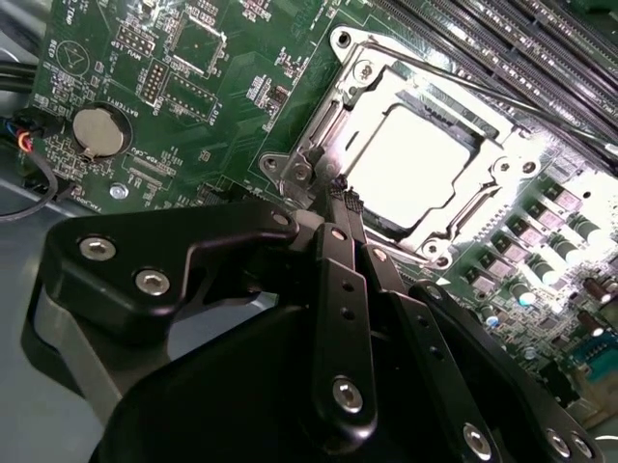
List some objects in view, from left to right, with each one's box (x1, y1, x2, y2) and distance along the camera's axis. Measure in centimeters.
1. black cable: [0, 151, 59, 224]; 14.8 cm
2. green motherboard: [31, 0, 618, 374]; 14.9 cm
3. black memory slot: [374, 0, 618, 174]; 14.1 cm
4. black memory slot: [396, 0, 618, 138]; 13.3 cm
5. black memory slot: [455, 0, 618, 126]; 14.0 cm
6. cylindrical capacitor: [481, 306, 499, 328]; 19.1 cm
7. black memory slot: [508, 0, 618, 88]; 13.5 cm
8. cylindrical capacitor: [510, 283, 536, 307]; 18.6 cm
9. cylindrical capacitor: [523, 346, 537, 361]; 21.0 cm
10. cylindrical capacitor: [531, 260, 560, 286]; 17.8 cm
11. cylindrical capacitor: [553, 240, 582, 264]; 17.3 cm
12. cylindrical capacitor: [574, 219, 606, 244]; 16.7 cm
13. cylindrical capacitor: [577, 311, 604, 337]; 19.1 cm
14. cylindrical capacitor: [583, 278, 612, 304]; 18.5 cm

